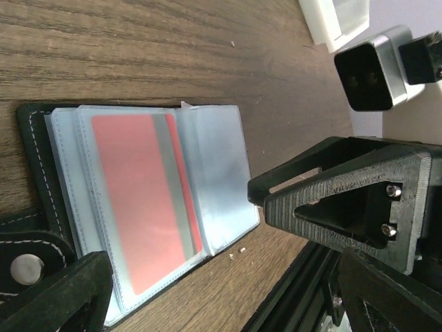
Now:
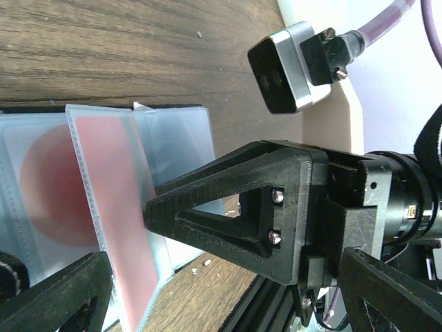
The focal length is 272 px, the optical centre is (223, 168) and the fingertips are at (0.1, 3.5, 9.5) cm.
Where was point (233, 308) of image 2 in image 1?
[267, 297]
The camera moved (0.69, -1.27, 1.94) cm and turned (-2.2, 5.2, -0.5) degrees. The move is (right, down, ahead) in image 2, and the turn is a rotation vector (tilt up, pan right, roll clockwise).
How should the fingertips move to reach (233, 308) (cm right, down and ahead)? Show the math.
Same point in image 1: (267, 297)
Lens distortion: small
With the camera's turn undone = (267, 297) rotated by (2.2, -5.2, 0.5) degrees = (240, 283)
Disparity in y = 283 - 308 = -25 px
Pixels from centre = 283 - 168 = 115 px
Depth = (focal length * move down - pixels from centre * move ahead) / disparity = (272 * (-1.27) - 115 * 1.94) / (-25) = (-345.44 - 223.1) / (-25) = -568.54 / (-25) = 22.7 cm
Right of the camera = (x - centre x) * depth / focal length = (233 - 223) * 22.7 / 272 = 0.8 cm
Down from the camera = (y - centre y) * depth / focal length = (308 - 168) * 22.7 / 272 = 11.7 cm
From the fingertips = (right, down, depth) - fingertips = (0.8, 11.7, 22.7) - (0.1, 3.5, 9.5) = (0.7, 8.2, 13.2) cm
Between the fingers? no
